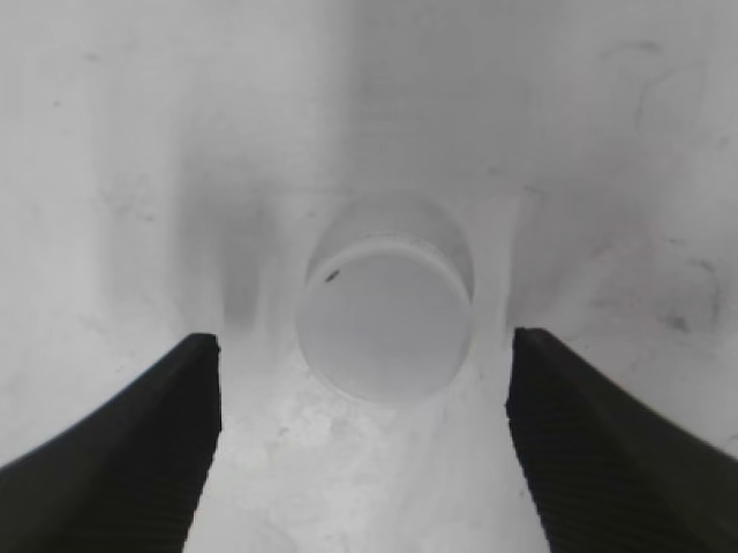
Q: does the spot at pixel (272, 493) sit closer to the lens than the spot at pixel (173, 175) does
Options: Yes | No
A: No
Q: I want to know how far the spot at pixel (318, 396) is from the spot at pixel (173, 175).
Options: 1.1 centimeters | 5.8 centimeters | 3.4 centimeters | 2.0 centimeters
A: 5.8 centimeters
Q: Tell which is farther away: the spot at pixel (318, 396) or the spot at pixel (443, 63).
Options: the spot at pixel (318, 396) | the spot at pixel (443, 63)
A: the spot at pixel (318, 396)
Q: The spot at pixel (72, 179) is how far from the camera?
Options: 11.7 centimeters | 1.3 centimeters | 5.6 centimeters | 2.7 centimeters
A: 11.7 centimeters
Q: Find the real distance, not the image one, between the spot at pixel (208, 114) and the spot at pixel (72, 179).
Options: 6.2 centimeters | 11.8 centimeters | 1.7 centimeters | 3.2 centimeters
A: 3.2 centimeters
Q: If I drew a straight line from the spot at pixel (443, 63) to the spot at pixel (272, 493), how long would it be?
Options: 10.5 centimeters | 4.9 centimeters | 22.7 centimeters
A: 10.5 centimeters
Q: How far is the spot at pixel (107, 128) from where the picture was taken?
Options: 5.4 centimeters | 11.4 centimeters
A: 11.4 centimeters
